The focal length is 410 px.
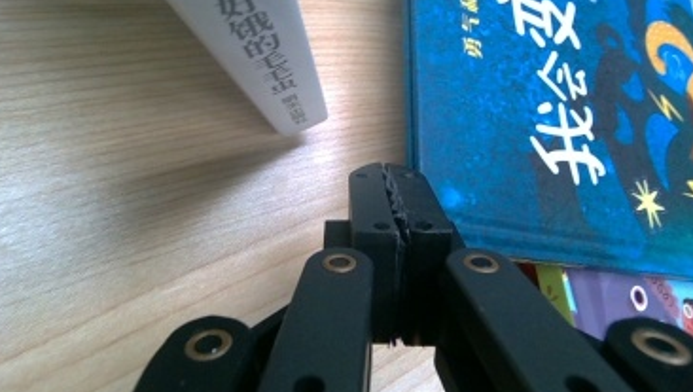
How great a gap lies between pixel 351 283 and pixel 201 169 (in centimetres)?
6.7

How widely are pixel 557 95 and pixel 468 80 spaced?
0.046 m

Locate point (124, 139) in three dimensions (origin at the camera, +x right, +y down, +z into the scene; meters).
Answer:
(-0.060, -0.015, 0.110)

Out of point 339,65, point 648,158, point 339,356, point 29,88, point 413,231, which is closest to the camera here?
point 339,356

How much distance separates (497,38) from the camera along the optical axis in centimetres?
15.5

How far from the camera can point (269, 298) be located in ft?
0.377

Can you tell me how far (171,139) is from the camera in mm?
115

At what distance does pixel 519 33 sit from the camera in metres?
0.163

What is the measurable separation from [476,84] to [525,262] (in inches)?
2.41

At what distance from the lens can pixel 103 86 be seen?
0.111 m

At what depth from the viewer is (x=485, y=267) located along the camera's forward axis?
7.3 centimetres

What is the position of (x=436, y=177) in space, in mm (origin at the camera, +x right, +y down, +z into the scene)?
(25, -5, 117)

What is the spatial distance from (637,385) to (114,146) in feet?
0.393

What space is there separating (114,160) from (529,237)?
119 millimetres

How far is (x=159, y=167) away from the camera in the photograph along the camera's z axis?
0.366 ft

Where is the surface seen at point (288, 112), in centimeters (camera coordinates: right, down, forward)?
(-1.5, -2.2, 10.7)

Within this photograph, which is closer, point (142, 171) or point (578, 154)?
point (142, 171)

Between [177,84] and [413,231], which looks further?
[177,84]

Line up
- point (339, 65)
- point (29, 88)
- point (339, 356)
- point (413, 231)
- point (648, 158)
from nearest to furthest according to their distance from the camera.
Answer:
point (339, 356)
point (413, 231)
point (29, 88)
point (339, 65)
point (648, 158)

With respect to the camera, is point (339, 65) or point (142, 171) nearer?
point (142, 171)

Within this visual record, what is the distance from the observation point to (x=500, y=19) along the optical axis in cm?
16.1

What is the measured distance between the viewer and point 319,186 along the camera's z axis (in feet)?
0.428

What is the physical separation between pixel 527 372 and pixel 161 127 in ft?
0.349
